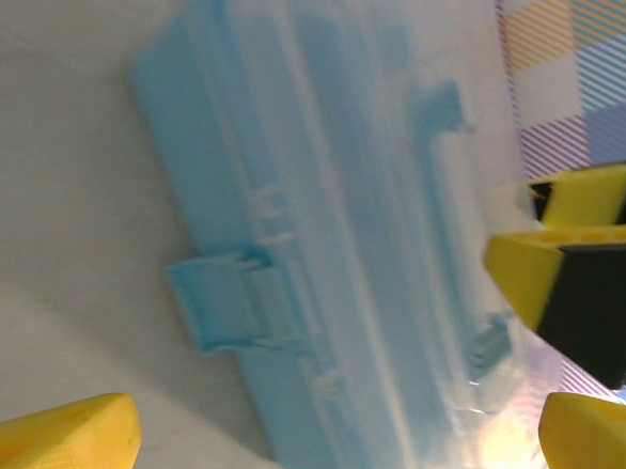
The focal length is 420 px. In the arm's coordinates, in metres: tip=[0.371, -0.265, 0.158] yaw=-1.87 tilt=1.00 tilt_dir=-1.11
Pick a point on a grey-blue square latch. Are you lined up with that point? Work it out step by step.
Grey-blue square latch: pixel (233, 305)
Going straight down, the gripper lands at: (103, 373)
Offset right in the image ≈ 0.035 m
Offset up in the image ≈ 0.030 m
Image right, in the arm's axes = (cos(yaw), sin(yaw)) = (cos(-1.87), sin(-1.87)) = (-0.295, -0.956)
Image up, in the arm's axes = (-sin(yaw), cos(yaw)) = (0.956, -0.295)
Move = offset right * image right + offset up * image up = 0.035 * (-0.295, -0.956) + 0.030 * (0.956, -0.295) = (0.018, -0.042) m
Goal = tip + move = (0.371, -0.265) + (0.018, -0.042) = (0.389, -0.307) m
Length of the move = sqrt(0.018^2 + (-0.042)^2) = 0.046 m
Lined up (within 0.02 m)? 0.046 >= 0.02, so no
